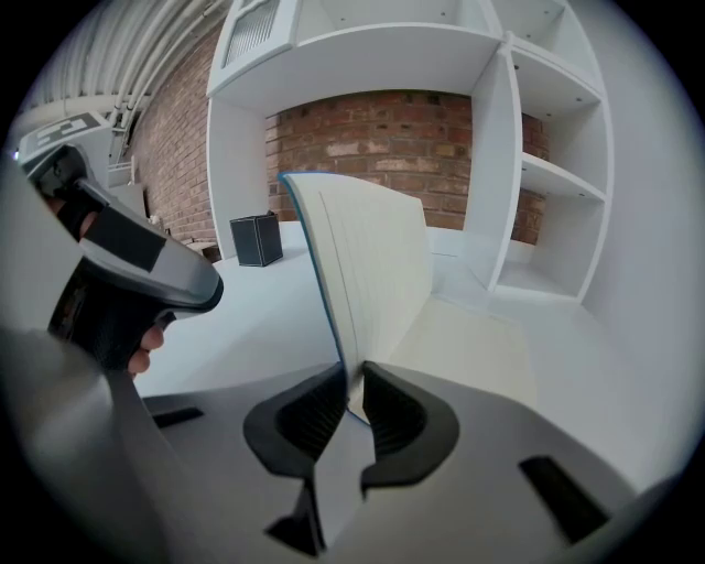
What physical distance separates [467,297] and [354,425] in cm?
25.5

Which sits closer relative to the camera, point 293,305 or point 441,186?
point 293,305

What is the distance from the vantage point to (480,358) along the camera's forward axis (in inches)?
5.61

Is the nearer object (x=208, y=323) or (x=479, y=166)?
(x=208, y=323)

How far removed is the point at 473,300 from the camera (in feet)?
0.801

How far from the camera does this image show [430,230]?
46.6 centimetres

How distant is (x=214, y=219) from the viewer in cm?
38.4

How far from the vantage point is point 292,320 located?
0.207 metres

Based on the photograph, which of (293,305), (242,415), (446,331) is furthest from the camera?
(293,305)

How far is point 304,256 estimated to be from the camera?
449 mm

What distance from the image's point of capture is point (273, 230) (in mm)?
391

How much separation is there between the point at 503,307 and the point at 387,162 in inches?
20.68

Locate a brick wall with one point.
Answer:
[376, 121]

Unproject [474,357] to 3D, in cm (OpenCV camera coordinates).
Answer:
(12.4, 8.1, 14.5)

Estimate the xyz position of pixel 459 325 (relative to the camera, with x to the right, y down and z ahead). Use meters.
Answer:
(0.132, 0.057, 0.189)

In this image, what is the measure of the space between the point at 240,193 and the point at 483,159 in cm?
69.5

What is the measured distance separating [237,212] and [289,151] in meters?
0.325

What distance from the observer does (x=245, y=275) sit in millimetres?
332
